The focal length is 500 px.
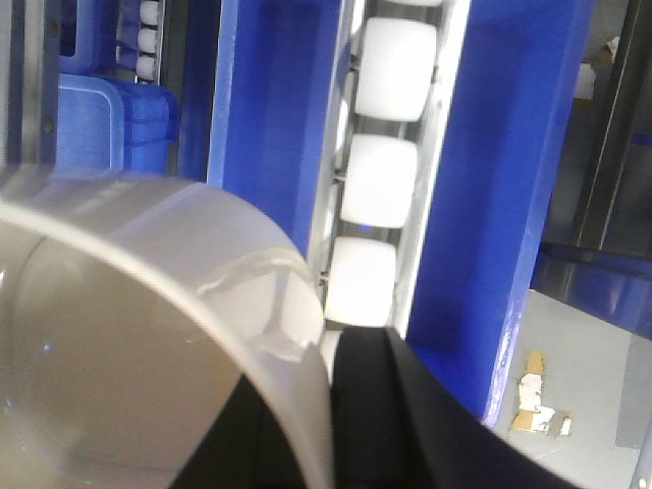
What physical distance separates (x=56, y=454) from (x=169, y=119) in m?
0.55

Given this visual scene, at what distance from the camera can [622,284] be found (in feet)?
1.44

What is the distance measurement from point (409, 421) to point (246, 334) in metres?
0.03

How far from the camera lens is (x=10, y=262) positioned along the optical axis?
0.462 ft

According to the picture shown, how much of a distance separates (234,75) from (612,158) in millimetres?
556

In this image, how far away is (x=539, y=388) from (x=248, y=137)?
26.34 inches

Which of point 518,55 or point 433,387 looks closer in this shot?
point 433,387

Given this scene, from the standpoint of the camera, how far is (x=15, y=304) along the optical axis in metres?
0.15

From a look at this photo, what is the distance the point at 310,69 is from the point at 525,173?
0.978 ft

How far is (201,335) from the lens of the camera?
5.88 inches

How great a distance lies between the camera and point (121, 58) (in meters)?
0.63

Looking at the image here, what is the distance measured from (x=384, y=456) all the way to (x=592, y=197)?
780mm

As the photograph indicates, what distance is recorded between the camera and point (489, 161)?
2.035 ft

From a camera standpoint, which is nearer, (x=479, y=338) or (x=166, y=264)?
(x=166, y=264)

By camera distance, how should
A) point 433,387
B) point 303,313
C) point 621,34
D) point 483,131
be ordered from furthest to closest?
point 621,34, point 483,131, point 303,313, point 433,387

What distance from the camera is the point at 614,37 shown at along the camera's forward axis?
2.558 feet

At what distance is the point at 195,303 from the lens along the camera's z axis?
0.07 m

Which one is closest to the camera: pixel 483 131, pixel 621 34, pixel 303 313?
pixel 303 313

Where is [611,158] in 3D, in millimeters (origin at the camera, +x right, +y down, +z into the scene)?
(416, -105, 721)

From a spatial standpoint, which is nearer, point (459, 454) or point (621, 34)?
point (459, 454)

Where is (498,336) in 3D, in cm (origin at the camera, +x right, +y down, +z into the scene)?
(18.1, 10.9, 51.4)

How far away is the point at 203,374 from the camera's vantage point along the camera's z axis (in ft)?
0.48

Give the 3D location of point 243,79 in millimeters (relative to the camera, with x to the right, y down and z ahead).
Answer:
(-83, -159, 525)
